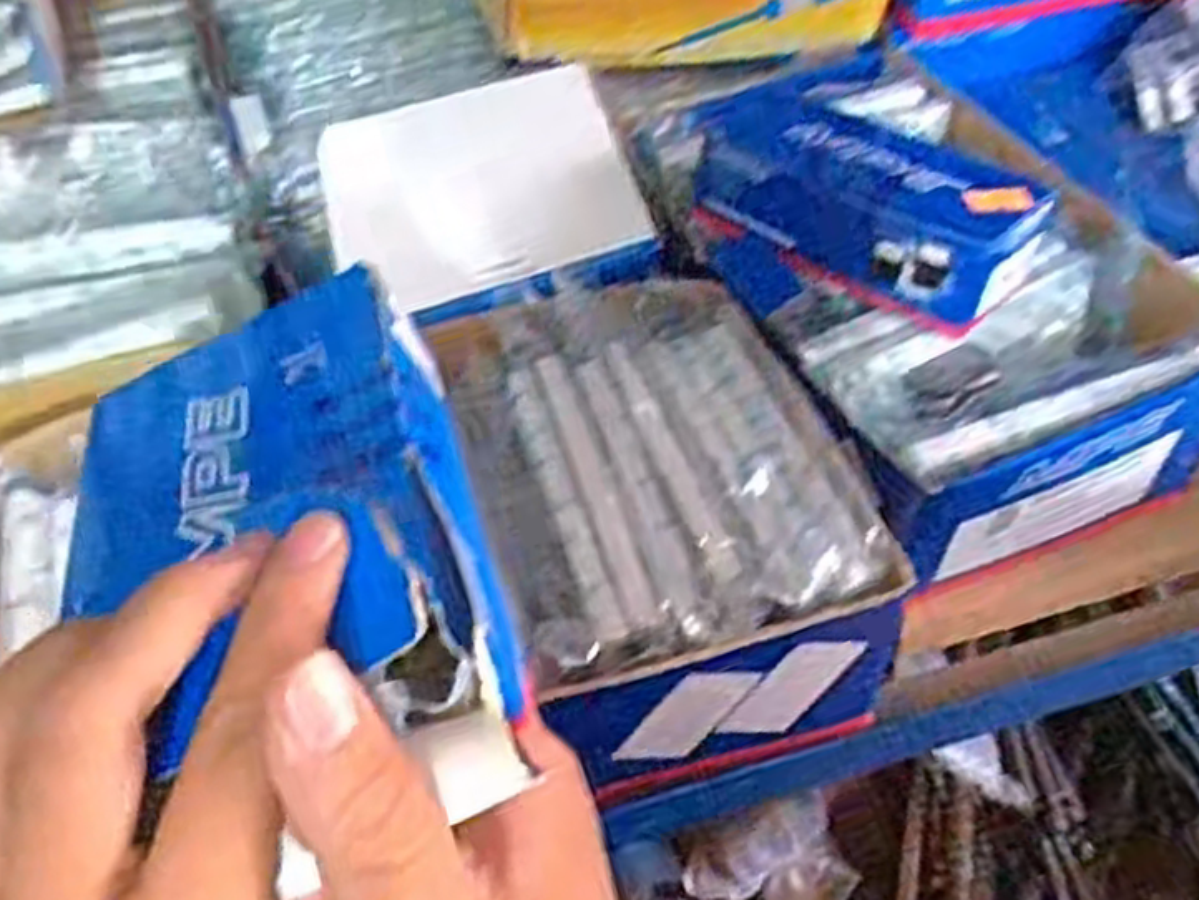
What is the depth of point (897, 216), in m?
0.390
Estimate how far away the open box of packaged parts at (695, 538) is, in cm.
38.5
